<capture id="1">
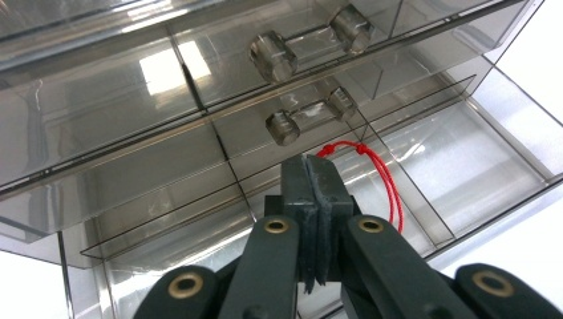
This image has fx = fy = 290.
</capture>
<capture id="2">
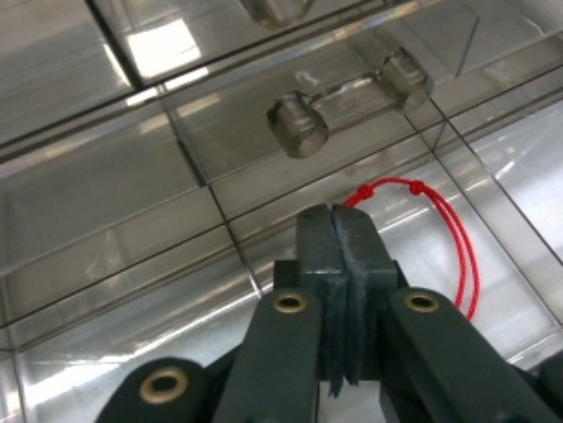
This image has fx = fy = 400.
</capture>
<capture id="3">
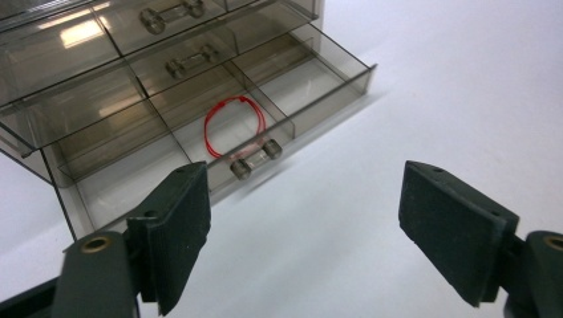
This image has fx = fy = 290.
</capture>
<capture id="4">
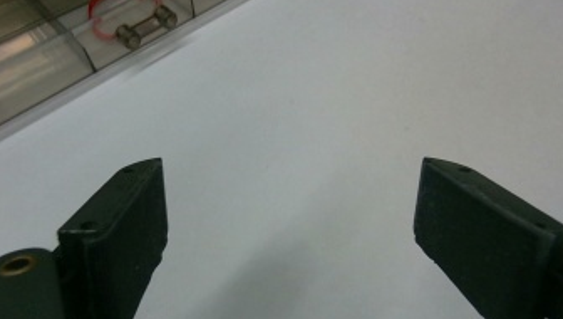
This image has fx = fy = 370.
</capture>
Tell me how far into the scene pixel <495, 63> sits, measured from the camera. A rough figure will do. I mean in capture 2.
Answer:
Somewhere near 148 mm.
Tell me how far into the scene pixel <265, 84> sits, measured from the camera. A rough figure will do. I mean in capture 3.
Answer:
250 mm or so.
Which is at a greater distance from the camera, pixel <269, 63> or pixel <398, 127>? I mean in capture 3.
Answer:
I think pixel <269, 63>.
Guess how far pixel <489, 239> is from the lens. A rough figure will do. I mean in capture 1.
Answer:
About 138 mm.
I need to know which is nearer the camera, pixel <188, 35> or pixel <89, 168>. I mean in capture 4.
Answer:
That's pixel <89, 168>.
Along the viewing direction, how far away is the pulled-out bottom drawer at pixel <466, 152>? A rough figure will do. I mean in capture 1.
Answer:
That's 162 mm.
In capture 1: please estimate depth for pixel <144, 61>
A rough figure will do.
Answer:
Depth: 71 mm.
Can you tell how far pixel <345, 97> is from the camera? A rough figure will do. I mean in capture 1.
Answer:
About 111 mm.
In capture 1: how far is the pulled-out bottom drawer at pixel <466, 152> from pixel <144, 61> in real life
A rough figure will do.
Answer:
Straight line: 167 mm.
